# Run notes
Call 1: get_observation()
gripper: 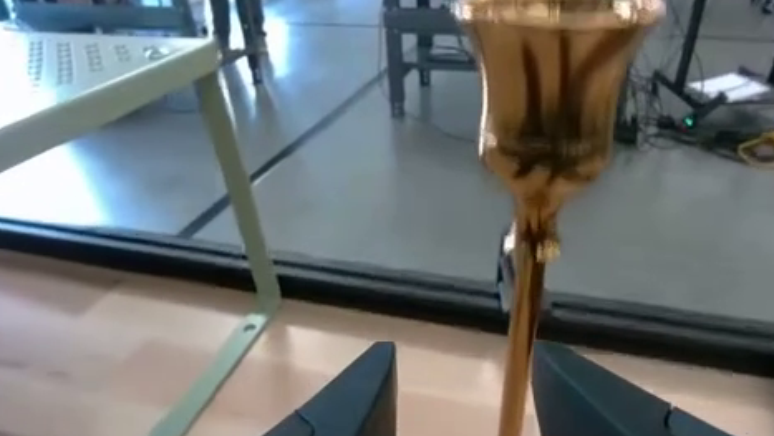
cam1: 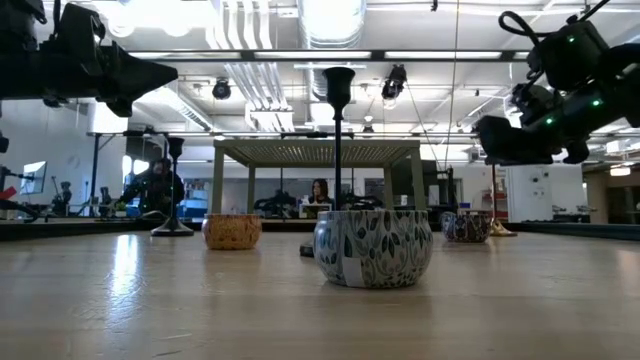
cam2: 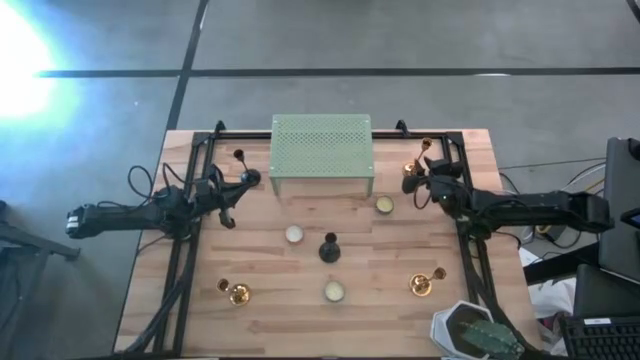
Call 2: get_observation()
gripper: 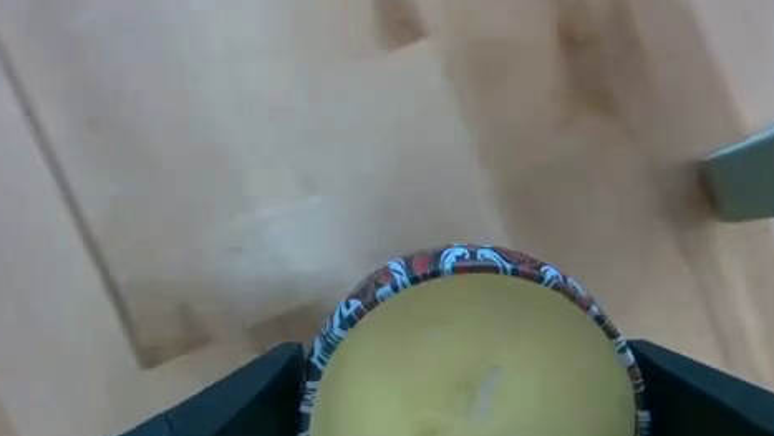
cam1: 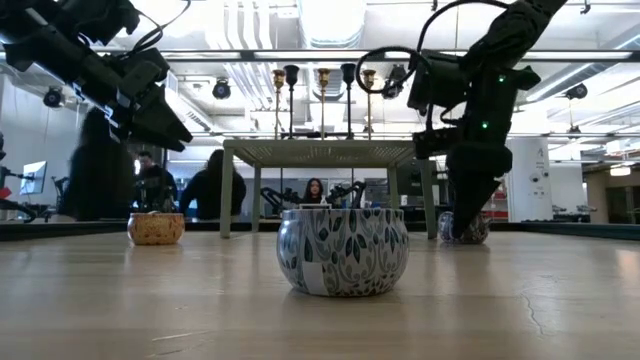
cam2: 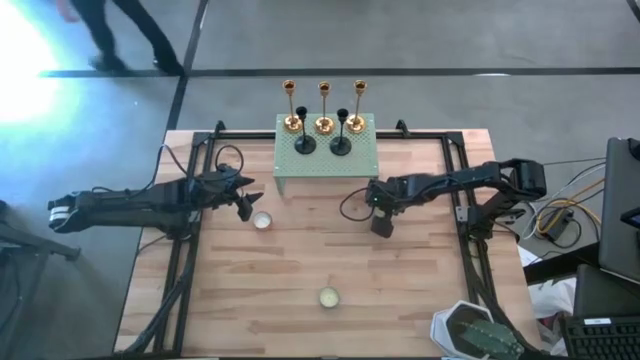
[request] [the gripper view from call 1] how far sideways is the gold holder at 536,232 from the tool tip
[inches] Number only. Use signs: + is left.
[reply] -0.4
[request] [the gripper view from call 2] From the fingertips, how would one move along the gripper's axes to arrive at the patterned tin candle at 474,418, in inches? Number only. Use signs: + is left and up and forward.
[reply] (0.1, -0.1, -0.6)
